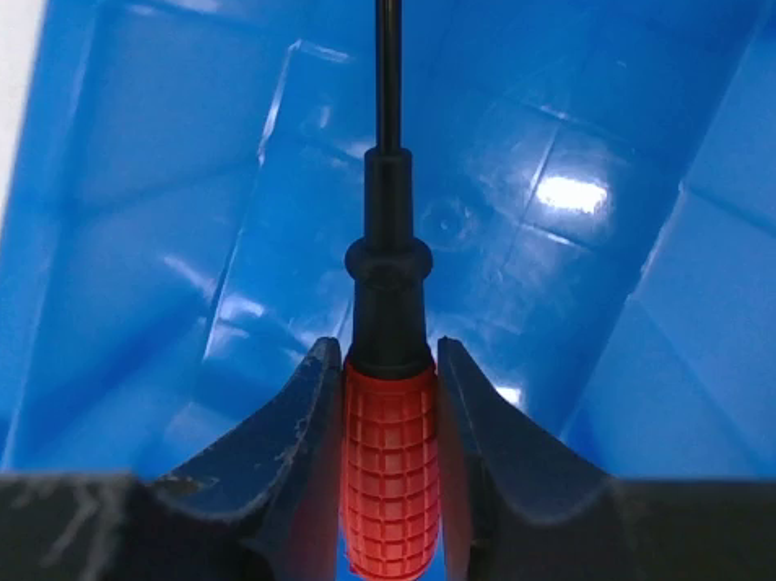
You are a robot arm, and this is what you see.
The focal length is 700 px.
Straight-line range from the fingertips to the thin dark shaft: 6.7 cm.
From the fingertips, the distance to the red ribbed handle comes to 2.4 cm.
